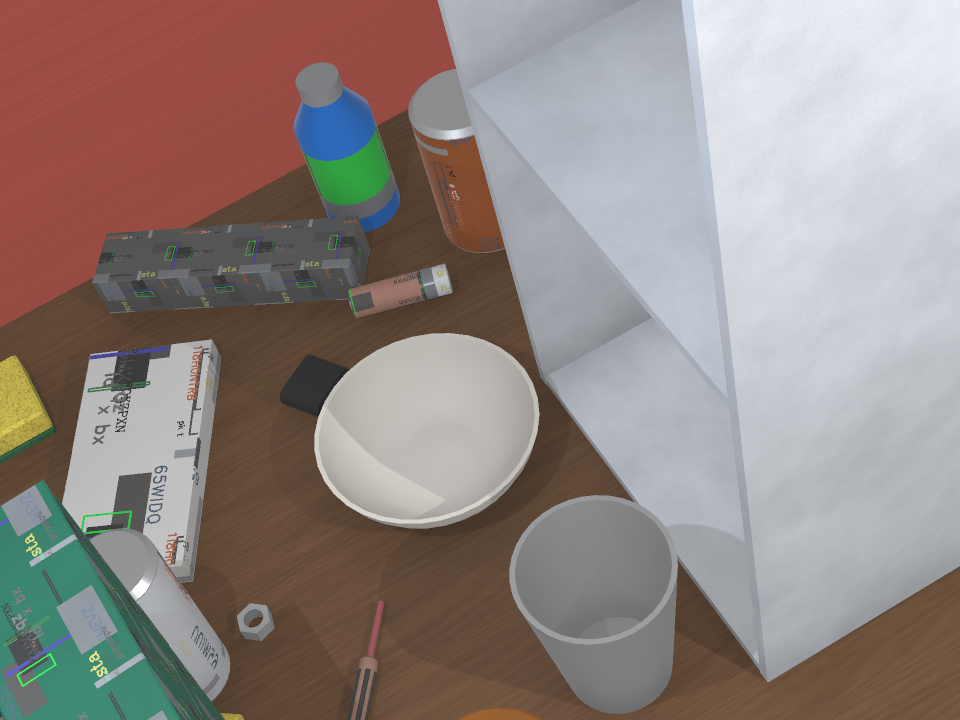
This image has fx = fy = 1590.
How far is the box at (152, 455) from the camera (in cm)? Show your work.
Physical span ≈ 9.4 cm
Edges: (73, 445), (207, 462)
Apparent span = √((207 − 73)² + (462 − 445)²) = 135 px
Distance = focal length × physical span ÷ apparent span = 1590 × 9.4 ÷ 135 = 110.7 cm
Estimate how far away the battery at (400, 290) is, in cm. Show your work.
Physical span ≈ 7.0 cm
Edges: (350, 304), (449, 278)
Apparent span = √((449 − 350)² + (304 − 278)²) = 102 px
Distance = focal length × physical span ÷ apparent span = 1590 × 7.0 ÷ 102 = 109.1 cm
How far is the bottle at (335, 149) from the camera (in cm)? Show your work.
Physical span ≈ 5.4 cm
Edges: (305, 160), (379, 134)
Apparent span = √((379 − 305)² + (160 − 134)²) = 78 px
Distance = focal length × physical span ÷ apparent span = 1590 × 5.4 ÷ 78 = 110.1 cm
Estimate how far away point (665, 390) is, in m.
1.01
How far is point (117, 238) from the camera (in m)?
1.15
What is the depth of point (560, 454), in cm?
100.7
